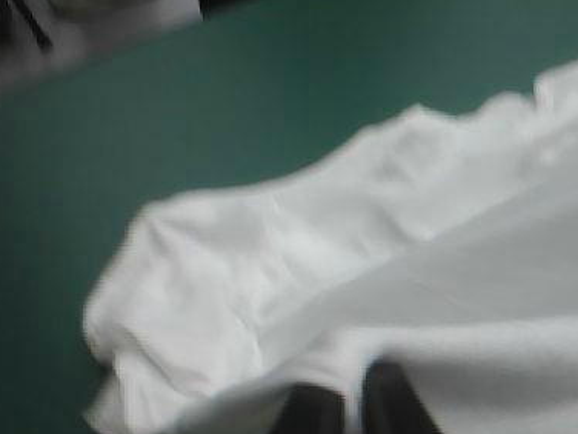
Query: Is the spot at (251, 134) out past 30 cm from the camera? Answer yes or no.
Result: yes
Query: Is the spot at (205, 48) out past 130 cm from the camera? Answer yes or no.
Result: no
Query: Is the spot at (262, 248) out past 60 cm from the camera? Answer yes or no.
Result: no
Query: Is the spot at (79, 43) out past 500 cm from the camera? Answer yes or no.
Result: no
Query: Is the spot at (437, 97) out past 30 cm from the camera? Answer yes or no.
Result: yes
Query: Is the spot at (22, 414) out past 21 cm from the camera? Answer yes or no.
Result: yes
